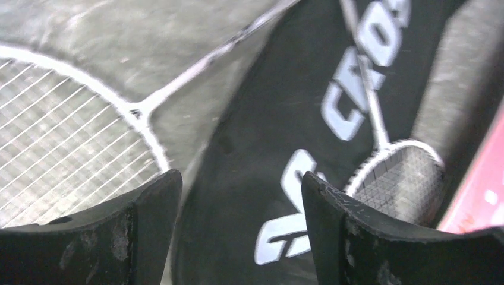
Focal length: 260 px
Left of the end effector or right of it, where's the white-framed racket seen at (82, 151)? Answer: That's left.
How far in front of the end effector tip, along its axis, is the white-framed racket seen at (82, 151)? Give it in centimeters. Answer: Roughly 2.7 cm ahead of the tips.
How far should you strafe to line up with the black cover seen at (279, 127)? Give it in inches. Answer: Best guess: 1.2 in to the right.
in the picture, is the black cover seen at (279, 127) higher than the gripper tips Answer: Yes.
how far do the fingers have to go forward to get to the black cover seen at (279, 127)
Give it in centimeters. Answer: About 8.1 cm, forward only.
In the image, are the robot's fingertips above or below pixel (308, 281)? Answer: The robot's fingertips appear above pixel (308, 281) in the image.
